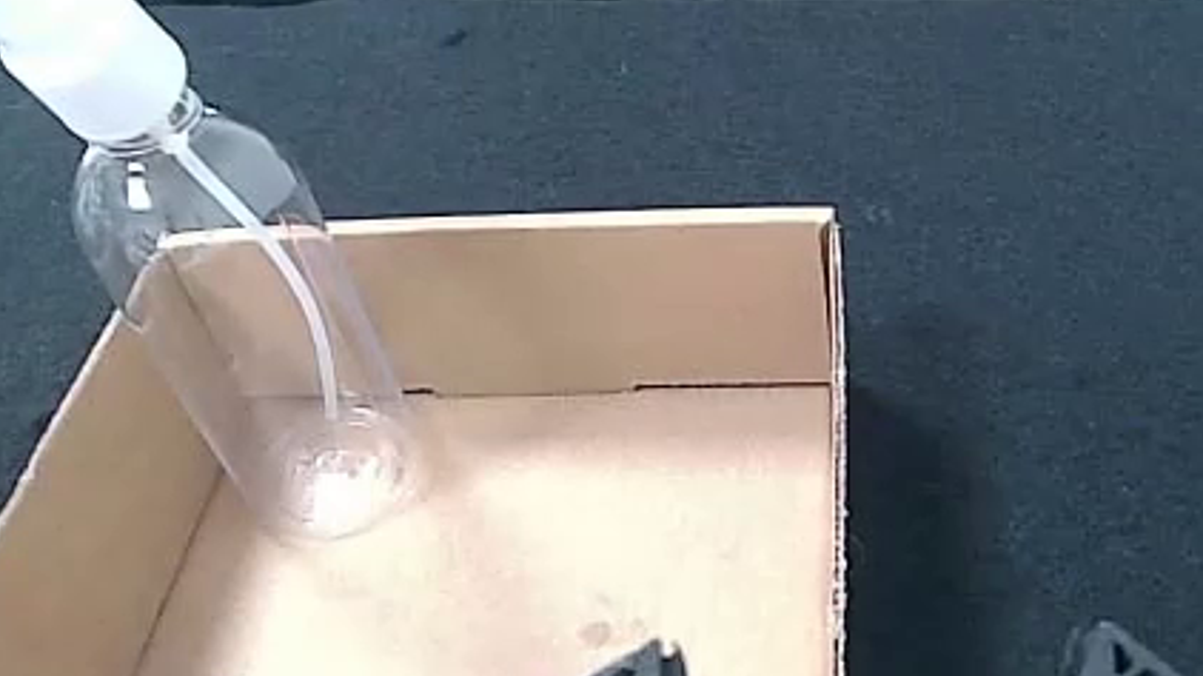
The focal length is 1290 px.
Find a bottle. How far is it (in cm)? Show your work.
Pixel: (206, 238)
Edge pixels: (81, 241), (257, 134)
Size in the image = sqrt((257 - 81)**2 + (241 - 134)**2) = 206 px
Actual size ~ 3.4 cm
Depth = focal length * actual size / size in the image = 1290 * 3.4 / 206 = 21.3 cm
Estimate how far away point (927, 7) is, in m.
0.383
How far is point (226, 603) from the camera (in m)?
0.268
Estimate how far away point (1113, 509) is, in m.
0.267
